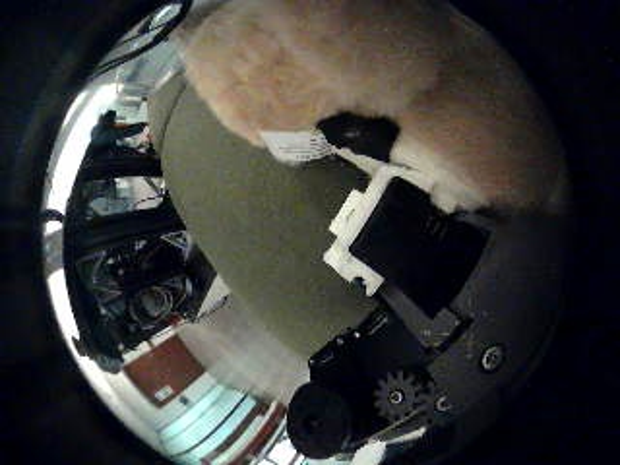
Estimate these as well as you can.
Camera distance of pixel 231,194 (cm)?

12.3

Which is farther away in this picture, pixel 175,217 or pixel 279,301?

pixel 175,217

From the camera's point of view, is pixel 212,132 more than 9cm away? True or false?

True

What distance separates pixel 278,200 from pixel 192,276 (cm)?

49.6

How much farther off is pixel 192,276 than pixel 206,152 (cm)?

26.4

Pixel 278,200 is how far from the camera (cm)?

10.7

